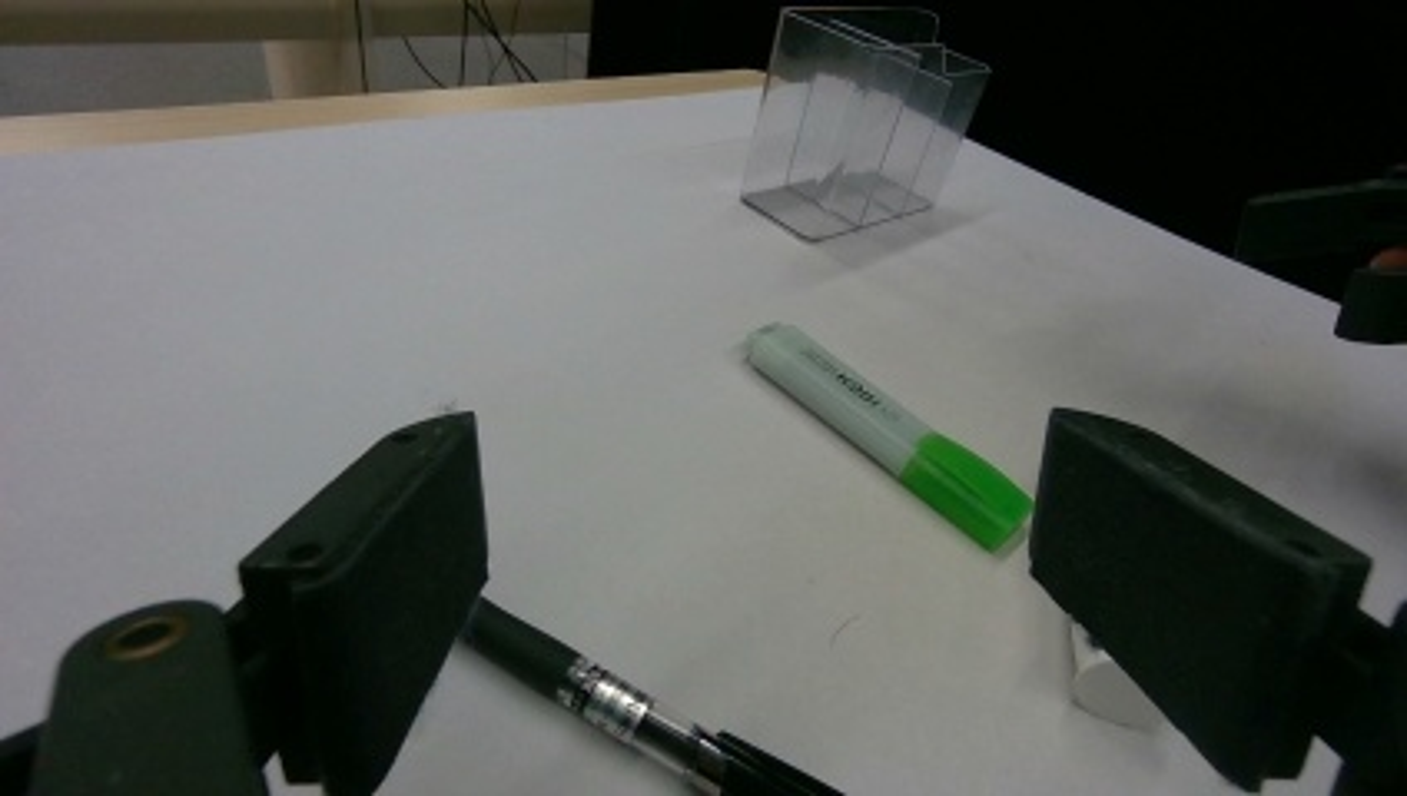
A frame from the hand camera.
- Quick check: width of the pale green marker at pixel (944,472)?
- 2.1 cm
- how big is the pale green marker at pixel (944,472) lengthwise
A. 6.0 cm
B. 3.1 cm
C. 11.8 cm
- C. 11.8 cm
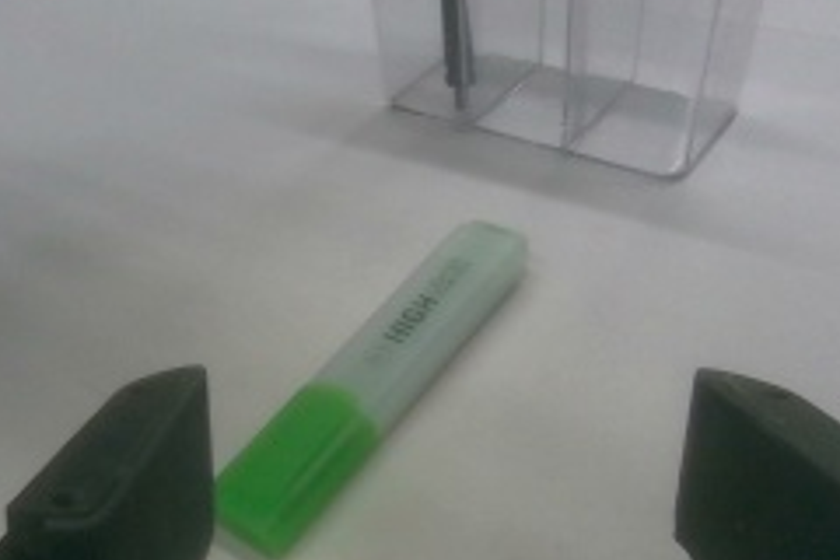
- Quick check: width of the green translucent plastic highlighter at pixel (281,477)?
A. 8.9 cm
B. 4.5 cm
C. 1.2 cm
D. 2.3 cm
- D. 2.3 cm
